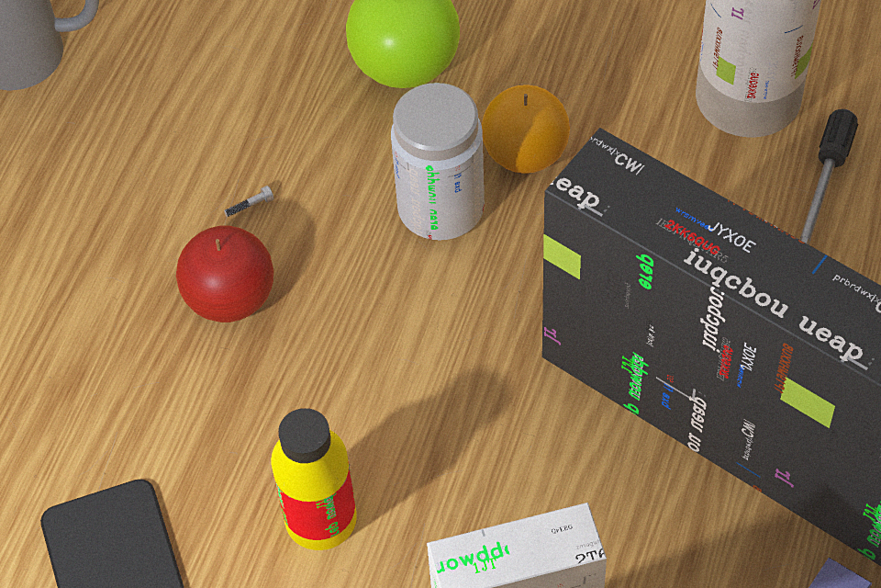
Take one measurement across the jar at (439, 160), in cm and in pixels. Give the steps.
Real size ~ 5.8 cm
Opposite edges: (393, 162), (481, 159)
Apparent size = sqrt((481 - 393)**2 + (162 - 159)**2) = 88 px
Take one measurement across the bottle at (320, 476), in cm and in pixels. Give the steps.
Real size ~ 4.4 cm
Opposite edges: (276, 486), (349, 471)
Apparent size = sqrt((349 - 276)**2 + (486 - 471)**2) = 75 px
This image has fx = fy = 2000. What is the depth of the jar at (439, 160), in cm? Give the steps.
Distance = focal length * real size / apparent size = 2000 * 5.8 / 88 = 131.8 cm
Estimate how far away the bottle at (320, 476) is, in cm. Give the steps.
Distance = focal length * real size / apparent size = 2000 * 4.4 / 75 = 117.3 cm
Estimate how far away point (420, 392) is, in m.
1.32
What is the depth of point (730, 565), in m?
1.24
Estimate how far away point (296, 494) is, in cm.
119.6
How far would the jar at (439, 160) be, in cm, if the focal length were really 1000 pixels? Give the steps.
Distance = focal length * real size / apparent size = 1000 * 5.8 / 88 = 65.9 cm
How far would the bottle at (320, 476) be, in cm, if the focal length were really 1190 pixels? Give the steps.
Distance = focal length * real size / apparent size = 1190 * 4.4 / 75 = 69.8 cm
